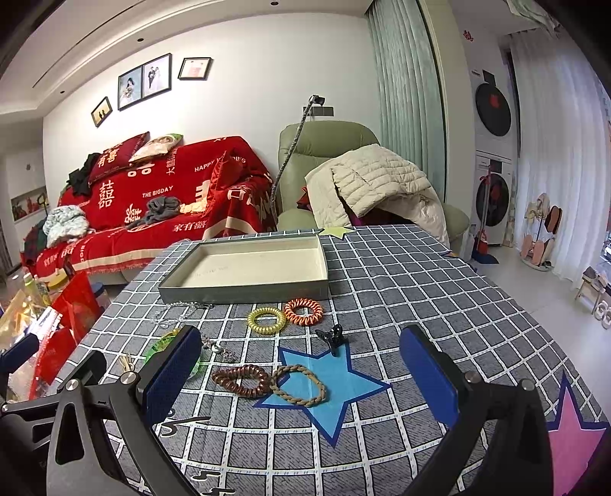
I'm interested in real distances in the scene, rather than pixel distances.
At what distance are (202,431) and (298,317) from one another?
0.19 metres

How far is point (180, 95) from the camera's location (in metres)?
1.57

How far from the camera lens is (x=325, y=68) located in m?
1.54

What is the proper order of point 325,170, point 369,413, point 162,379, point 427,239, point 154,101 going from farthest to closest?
point 154,101
point 325,170
point 427,239
point 369,413
point 162,379

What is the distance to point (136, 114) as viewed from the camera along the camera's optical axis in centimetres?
158.3

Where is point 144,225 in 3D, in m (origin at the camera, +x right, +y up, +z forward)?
(-1.026, 0.236, 1.302)

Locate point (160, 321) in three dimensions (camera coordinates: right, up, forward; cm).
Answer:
(-22.8, -9.9, 32.8)

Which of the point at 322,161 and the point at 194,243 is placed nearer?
the point at 194,243

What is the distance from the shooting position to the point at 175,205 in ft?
4.89

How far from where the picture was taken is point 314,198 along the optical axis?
990 millimetres

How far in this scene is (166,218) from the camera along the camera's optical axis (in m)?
1.36

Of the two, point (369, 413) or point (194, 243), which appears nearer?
point (369, 413)

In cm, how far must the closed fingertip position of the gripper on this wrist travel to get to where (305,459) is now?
13.3

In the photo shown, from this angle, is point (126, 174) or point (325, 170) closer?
point (325, 170)

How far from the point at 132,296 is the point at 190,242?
289 millimetres

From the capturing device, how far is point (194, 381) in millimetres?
227

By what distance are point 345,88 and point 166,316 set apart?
2.15 metres

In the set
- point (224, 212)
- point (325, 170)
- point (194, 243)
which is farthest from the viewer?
point (224, 212)

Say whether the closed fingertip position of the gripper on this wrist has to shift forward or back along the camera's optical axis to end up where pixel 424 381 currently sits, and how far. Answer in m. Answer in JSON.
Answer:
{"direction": "back", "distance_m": 0.054}

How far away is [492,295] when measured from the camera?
311 millimetres

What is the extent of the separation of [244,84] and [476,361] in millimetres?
2267

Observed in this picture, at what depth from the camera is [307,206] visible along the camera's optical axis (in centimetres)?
114.5

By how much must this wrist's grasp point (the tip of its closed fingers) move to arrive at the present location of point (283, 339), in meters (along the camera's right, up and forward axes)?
(-0.021, -0.064, 0.161)

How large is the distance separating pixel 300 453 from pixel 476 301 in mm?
345

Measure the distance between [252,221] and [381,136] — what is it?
1.49 meters

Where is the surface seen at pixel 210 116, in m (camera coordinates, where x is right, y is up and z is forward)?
(-0.783, 1.280, 1.691)

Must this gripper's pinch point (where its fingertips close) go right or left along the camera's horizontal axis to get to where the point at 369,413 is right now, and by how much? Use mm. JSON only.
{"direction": "right", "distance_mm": 66}
